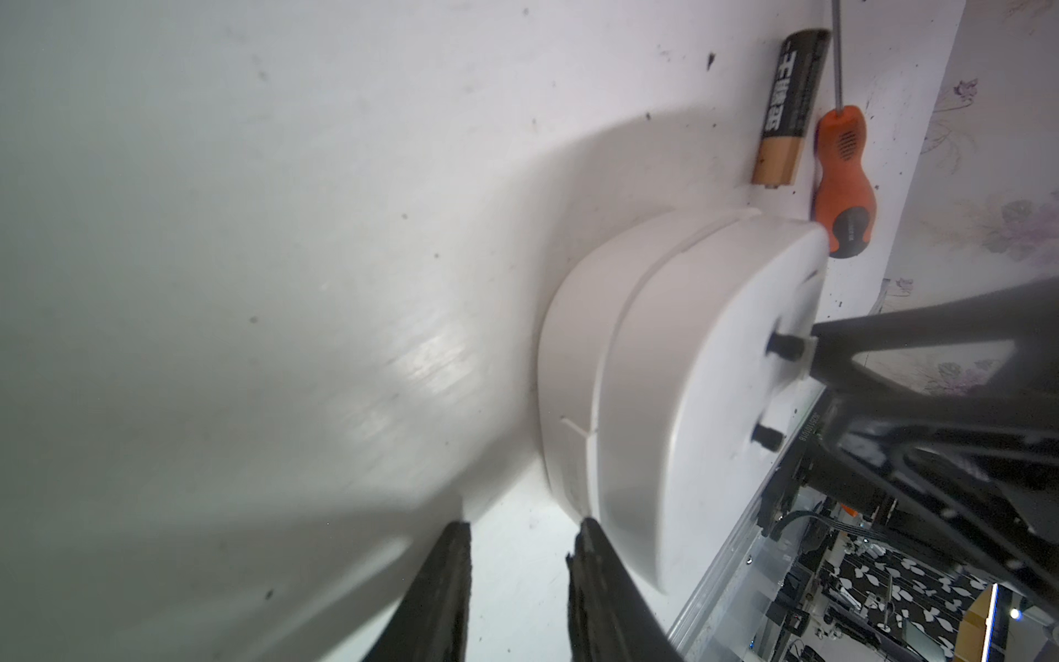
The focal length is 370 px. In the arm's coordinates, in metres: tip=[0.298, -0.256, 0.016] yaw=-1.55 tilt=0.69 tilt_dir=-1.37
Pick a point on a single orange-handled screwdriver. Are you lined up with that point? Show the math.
Single orange-handled screwdriver: at (843, 177)
Where the gripper would land, going straight down: (499, 509)
Error right in the picture ≈ 0.211 m
Error up in the picture ≈ 0.081 m
Picture right, in the arm's axes = (cos(yaw), sin(yaw)) = (cos(-1.55), sin(-1.55)) = (0.021, -1.000)
Picture up, in the arm's axes = (-sin(yaw), cos(yaw)) = (1.000, 0.021)
Move = error right × picture right + error up × picture up = 0.211 × (0.021, -1.000) + 0.081 × (1.000, 0.021) = (0.085, -0.209) m
Goal = tip + move = (0.298, -0.256) + (0.085, -0.209) = (0.383, -0.465) m
Distance to move = √(0.085² + (-0.209)²) = 0.226 m
Lined up (within 0.02 m)? 0.226 ≥ 0.02, so no
